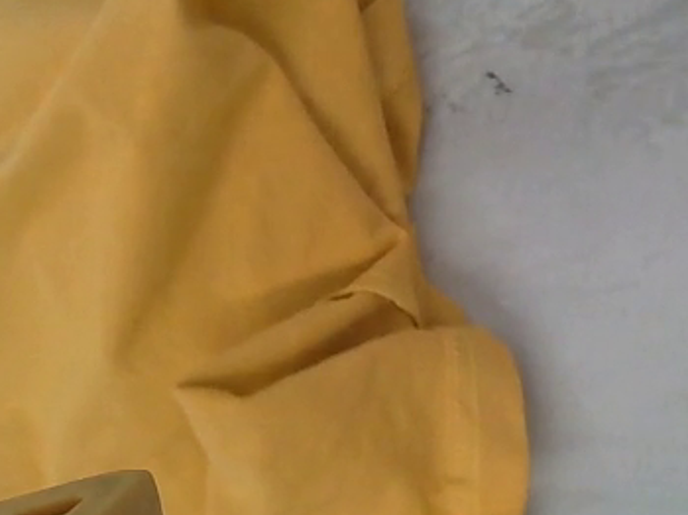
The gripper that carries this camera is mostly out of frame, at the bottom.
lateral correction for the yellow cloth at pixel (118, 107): left: 3.6 inches
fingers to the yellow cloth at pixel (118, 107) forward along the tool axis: 5.4 inches
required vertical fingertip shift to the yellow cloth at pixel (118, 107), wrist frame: up: 0.3 inches
